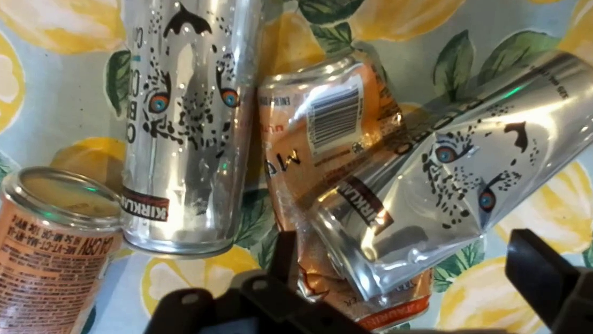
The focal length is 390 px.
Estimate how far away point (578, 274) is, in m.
0.124
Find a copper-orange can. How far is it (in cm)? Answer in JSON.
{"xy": [53, 229], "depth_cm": 17.6}
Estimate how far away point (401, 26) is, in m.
0.223
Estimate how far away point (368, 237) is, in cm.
16.9
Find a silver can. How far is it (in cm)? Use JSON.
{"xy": [196, 35], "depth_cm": 16.3}
